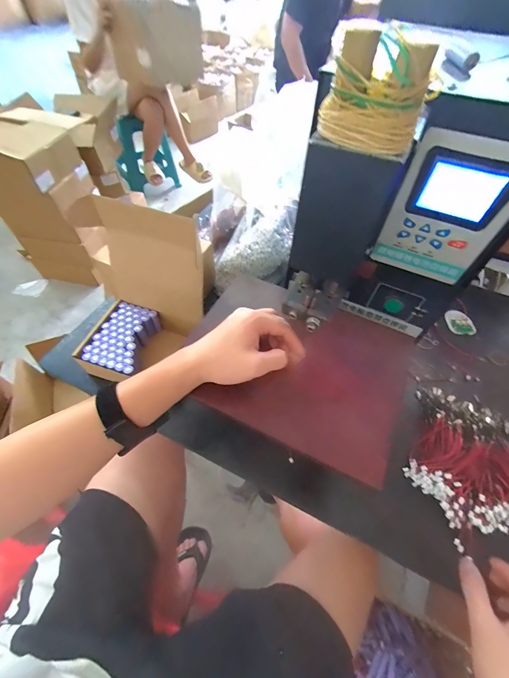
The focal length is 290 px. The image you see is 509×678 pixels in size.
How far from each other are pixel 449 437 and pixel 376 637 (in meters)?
0.559

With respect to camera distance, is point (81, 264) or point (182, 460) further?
point (81, 264)

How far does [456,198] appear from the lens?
299 millimetres

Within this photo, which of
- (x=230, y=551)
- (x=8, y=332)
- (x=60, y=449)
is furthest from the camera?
(x=8, y=332)

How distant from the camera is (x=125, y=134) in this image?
5.664ft

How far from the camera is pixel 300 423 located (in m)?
0.332

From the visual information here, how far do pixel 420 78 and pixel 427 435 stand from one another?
0.431 m

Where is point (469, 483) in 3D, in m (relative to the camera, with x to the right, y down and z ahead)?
(0.287, 0.193, 0.386)

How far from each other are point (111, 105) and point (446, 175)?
1.590 metres

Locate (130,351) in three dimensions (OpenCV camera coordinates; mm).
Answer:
(-197, 20, 461)

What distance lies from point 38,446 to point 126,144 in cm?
213.7

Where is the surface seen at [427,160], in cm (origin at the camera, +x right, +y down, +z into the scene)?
(17.0, -17.6, 28.4)

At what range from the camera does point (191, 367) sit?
0.309 m

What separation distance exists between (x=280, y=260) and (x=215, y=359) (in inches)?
10.45

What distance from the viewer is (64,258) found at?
4.665 ft

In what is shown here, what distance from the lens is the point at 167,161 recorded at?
2.000 metres

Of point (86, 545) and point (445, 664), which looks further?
point (445, 664)

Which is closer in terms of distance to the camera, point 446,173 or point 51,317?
point 446,173

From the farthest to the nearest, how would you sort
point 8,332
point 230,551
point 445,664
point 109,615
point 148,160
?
point 148,160 → point 8,332 → point 230,551 → point 445,664 → point 109,615

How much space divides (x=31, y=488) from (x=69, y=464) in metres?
0.033

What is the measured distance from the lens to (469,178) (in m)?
0.283

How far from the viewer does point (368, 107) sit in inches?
7.19

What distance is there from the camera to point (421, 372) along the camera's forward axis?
1.675ft
